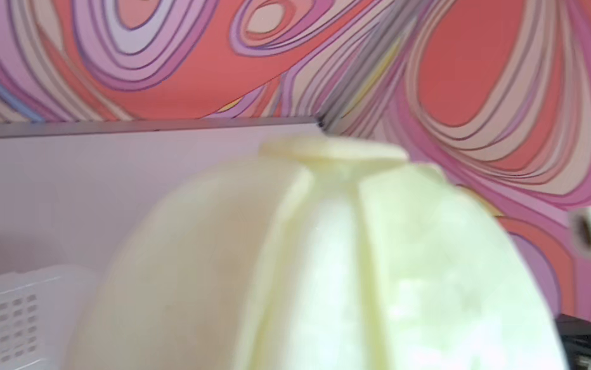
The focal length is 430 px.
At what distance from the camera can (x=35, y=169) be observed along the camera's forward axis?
53.2 centimetres

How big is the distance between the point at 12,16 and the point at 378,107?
619 millimetres

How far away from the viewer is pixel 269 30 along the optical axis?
2.278ft

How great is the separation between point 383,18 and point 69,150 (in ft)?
1.90

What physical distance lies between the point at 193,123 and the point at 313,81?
0.850ft

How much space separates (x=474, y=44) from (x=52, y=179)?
0.66 m

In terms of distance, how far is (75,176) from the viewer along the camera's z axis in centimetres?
55.4

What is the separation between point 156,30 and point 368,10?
384mm

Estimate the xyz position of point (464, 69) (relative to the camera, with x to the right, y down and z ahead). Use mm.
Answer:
(290, -182, 734)

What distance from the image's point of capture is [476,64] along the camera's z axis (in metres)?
0.72

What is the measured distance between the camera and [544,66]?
64.4 cm

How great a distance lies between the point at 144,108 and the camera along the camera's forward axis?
67.6 centimetres

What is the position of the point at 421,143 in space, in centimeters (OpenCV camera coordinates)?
(24.0, -7.1, 80.8)

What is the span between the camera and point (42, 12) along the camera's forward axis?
495mm

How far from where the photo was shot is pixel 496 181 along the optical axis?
2.322 ft

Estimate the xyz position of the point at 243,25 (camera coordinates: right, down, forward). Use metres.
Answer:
(-0.078, -0.224, 0.659)

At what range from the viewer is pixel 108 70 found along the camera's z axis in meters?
0.59

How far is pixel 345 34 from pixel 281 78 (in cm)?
13.8
